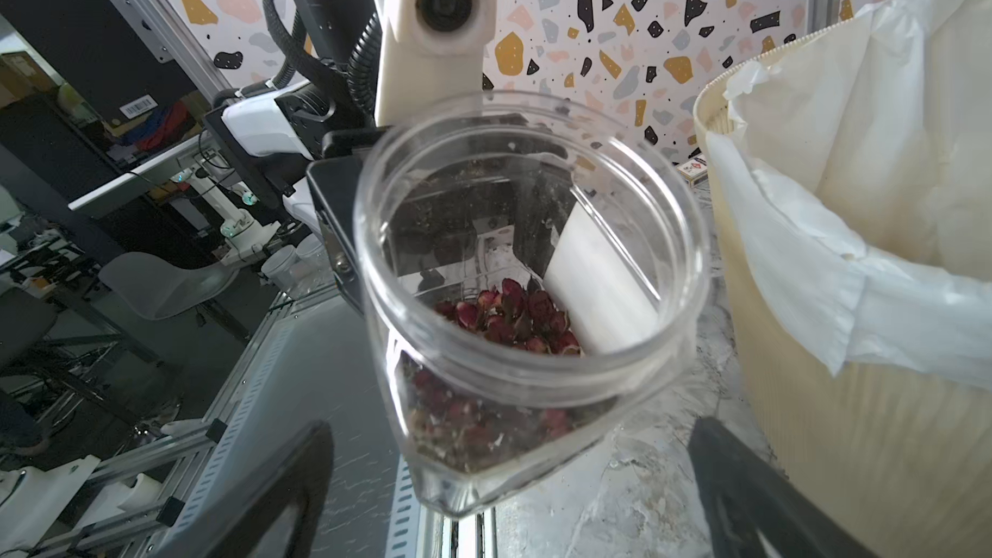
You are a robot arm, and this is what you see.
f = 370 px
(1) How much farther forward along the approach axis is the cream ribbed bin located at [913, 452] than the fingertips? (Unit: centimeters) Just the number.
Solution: 4.6
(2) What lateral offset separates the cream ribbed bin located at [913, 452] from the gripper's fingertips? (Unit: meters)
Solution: right: 0.183
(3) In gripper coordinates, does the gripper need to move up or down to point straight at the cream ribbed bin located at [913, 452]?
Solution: down
